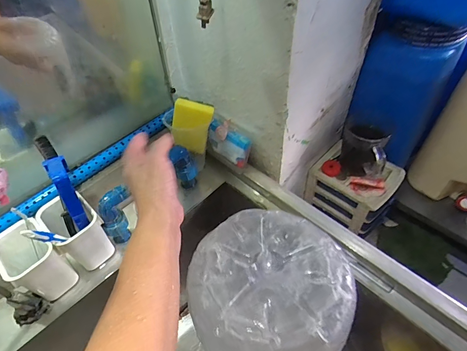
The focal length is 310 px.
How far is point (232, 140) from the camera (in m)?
0.587
